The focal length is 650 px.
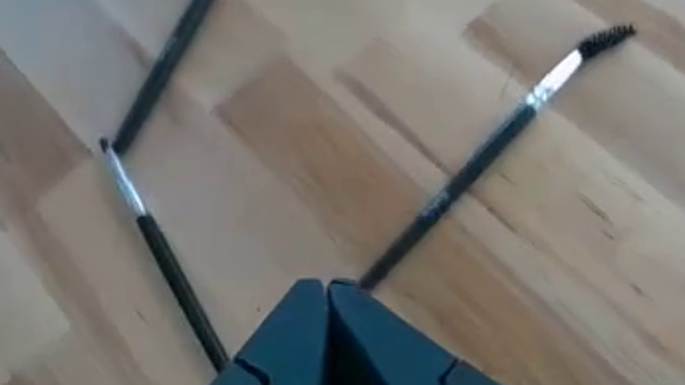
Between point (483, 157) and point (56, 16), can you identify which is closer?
point (483, 157)

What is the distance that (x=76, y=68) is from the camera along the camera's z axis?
25.5 centimetres

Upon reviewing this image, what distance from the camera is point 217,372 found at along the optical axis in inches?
8.18

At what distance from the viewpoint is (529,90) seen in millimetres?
247

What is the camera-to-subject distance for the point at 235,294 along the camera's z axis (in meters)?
0.218

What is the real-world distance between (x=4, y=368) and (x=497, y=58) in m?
0.210

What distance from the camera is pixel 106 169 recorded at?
0.237 meters

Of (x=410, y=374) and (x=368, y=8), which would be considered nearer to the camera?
(x=410, y=374)

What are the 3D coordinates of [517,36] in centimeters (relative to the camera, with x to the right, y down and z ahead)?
(6.6, -6.0, 25.6)

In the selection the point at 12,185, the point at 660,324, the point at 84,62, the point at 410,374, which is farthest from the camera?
the point at 84,62

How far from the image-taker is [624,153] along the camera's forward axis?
0.777 feet

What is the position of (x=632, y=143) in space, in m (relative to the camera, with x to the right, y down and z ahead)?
(0.100, -0.017, 0.238)

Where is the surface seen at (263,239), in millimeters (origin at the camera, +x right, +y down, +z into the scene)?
(-28, 16, 226)

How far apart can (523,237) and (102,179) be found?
0.152m

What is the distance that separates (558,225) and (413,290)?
0.054 metres

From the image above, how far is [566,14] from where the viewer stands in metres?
0.260

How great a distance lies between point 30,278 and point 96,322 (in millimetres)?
31

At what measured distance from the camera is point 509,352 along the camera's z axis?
0.693 feet

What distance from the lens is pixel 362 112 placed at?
0.245m

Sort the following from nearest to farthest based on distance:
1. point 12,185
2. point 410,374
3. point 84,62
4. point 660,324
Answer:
point 410,374
point 660,324
point 12,185
point 84,62

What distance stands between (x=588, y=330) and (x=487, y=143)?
0.071 meters

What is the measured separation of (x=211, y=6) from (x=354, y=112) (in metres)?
0.078

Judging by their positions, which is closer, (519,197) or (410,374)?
(410,374)
